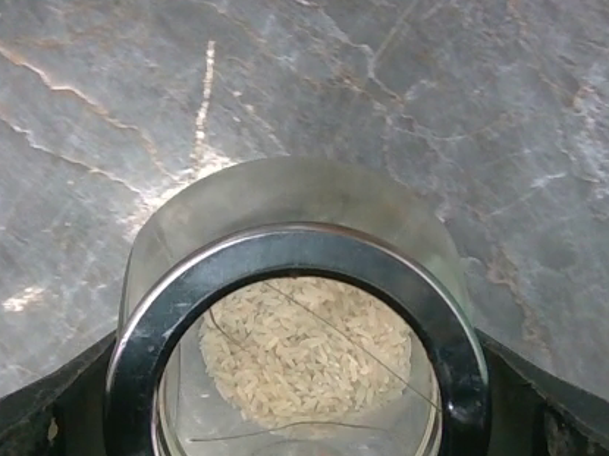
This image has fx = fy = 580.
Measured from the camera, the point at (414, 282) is 99 millimetres away.
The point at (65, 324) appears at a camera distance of 207 millimetres.
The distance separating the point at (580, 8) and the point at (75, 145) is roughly 186 millimetres.
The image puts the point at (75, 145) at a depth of 210 millimetres.
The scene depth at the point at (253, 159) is 207 millimetres.
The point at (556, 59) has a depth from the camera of 204 millimetres.
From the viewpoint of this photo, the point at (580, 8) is 205 millimetres away.
